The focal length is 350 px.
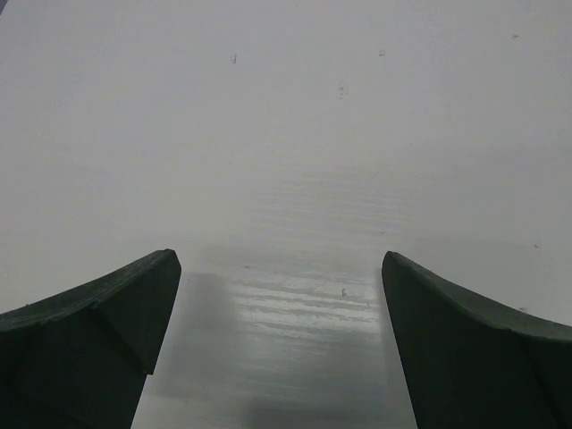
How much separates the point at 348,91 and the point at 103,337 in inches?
6.96

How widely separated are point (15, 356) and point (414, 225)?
0.158m

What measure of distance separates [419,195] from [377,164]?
27 mm

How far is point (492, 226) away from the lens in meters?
0.167

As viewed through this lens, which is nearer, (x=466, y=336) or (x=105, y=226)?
(x=466, y=336)

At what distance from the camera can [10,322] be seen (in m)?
0.073

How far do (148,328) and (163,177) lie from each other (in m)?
0.105

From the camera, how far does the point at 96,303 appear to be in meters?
0.089

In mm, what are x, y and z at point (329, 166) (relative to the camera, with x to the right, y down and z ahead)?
(21, -28, 190)

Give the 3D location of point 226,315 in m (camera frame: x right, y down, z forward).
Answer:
(-0.031, 0.047, 0.170)

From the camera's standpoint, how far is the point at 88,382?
0.285ft

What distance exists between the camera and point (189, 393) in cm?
16.0

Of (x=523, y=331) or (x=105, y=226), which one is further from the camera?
(x=105, y=226)

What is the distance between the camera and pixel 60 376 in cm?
7.6

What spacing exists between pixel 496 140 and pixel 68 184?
0.807 feet

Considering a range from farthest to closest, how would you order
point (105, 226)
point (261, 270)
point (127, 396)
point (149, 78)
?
point (149, 78)
point (105, 226)
point (261, 270)
point (127, 396)

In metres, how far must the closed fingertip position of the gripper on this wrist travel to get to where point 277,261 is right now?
0.027

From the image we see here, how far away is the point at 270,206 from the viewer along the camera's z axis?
187 mm

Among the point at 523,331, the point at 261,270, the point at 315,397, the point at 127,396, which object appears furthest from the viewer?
the point at 261,270

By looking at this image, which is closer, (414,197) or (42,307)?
(42,307)

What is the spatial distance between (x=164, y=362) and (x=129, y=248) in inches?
2.51

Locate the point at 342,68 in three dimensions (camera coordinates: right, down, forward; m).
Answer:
(0.032, -0.091, 0.212)

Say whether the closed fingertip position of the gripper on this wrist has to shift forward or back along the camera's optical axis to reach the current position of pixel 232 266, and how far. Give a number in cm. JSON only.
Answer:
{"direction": "forward", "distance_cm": 2.9}

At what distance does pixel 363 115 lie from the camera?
0.199 metres

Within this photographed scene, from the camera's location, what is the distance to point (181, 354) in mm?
167

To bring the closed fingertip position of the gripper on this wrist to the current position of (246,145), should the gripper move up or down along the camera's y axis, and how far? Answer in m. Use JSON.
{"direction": "up", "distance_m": 0.058}

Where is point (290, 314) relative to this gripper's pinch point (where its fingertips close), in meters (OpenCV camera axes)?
(0.005, 0.030, 0.017)
